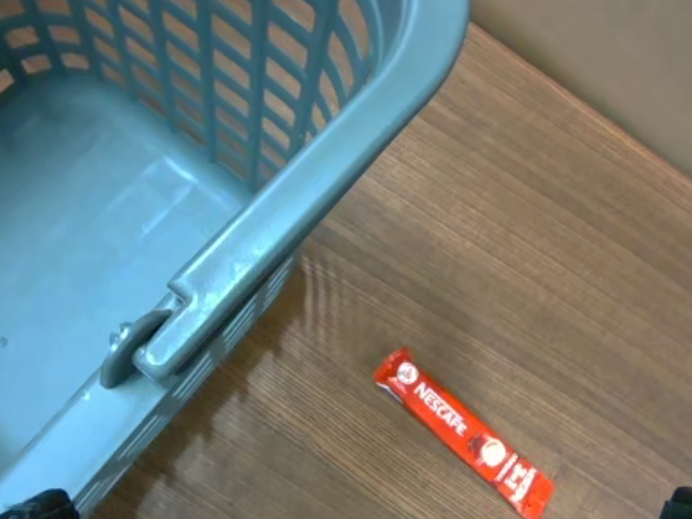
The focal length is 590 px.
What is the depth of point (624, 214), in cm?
49.7
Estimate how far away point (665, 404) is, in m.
0.459
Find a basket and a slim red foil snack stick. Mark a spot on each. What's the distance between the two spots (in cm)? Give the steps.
Basket: pixel (81, 151), depth ≈ 40.4 cm
Slim red foil snack stick: pixel (522, 483), depth ≈ 41.9 cm
Offset in the image plane ≈ 38.9 cm
Depth offset = 41.9 - 40.4 = 1.5 cm
Straight-line distance = √(offset in the image plane² + depth offset²) = √(38.9² + 1.5²) = 38.9 cm
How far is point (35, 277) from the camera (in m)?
0.380
